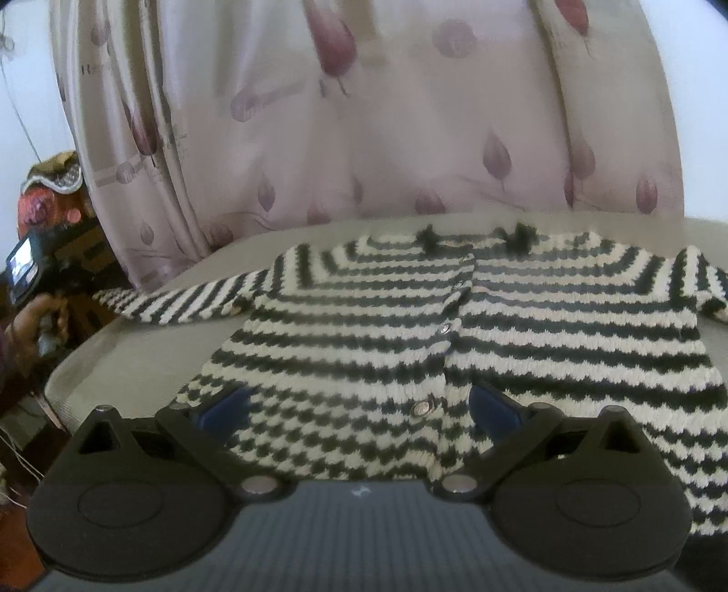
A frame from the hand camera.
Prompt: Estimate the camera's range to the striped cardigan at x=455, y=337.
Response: 264 mm

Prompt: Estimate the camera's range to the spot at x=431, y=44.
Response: 411 mm

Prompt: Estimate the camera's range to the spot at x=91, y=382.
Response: 358 mm

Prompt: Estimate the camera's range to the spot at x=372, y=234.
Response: 561 mm

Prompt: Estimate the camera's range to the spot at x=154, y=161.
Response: 673 mm

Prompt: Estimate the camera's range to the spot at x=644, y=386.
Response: 167 mm

